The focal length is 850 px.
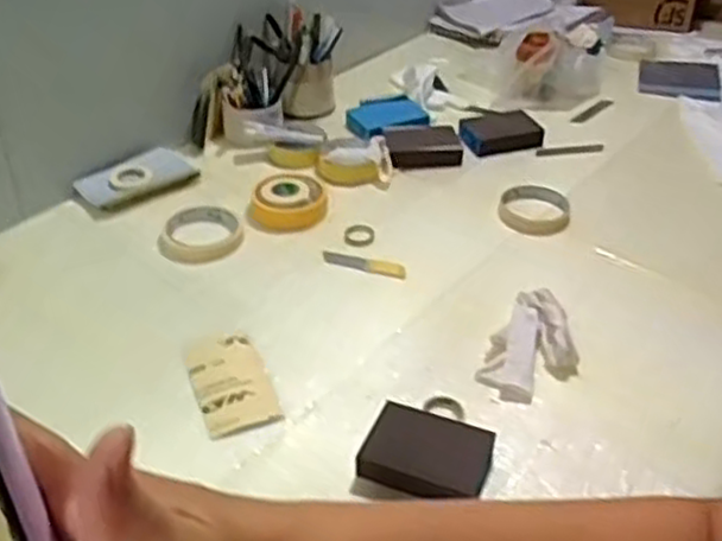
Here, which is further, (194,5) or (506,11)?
(506,11)

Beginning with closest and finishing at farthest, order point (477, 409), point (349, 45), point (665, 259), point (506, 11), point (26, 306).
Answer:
point (477, 409) < point (26, 306) < point (665, 259) < point (506, 11) < point (349, 45)

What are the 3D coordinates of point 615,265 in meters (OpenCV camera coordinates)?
(0.275, -0.006, 0.915)

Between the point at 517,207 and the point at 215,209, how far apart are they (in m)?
0.35

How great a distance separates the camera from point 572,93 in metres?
1.21

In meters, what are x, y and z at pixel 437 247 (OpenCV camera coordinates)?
(0.085, -0.026, 0.939)

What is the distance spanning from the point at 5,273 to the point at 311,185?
0.35m

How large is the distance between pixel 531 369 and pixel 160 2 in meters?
0.78

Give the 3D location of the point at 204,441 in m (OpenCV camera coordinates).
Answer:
(-0.132, 0.145, 0.720)

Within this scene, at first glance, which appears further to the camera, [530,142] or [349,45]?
[349,45]

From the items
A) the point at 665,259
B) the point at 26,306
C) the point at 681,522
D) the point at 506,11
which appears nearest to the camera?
the point at 681,522

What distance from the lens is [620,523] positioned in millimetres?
355

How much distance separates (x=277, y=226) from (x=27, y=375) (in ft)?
1.07

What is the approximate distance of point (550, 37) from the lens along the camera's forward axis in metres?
1.19

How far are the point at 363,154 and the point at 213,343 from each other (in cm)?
37.0

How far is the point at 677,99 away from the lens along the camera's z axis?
1.19 meters

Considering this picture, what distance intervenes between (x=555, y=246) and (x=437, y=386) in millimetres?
256

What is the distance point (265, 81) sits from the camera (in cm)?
115.4

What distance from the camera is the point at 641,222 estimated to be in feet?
3.16

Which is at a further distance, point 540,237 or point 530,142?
point 530,142

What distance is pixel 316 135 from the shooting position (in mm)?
1111

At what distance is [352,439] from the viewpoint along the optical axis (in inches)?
28.51

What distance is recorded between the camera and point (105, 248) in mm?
932
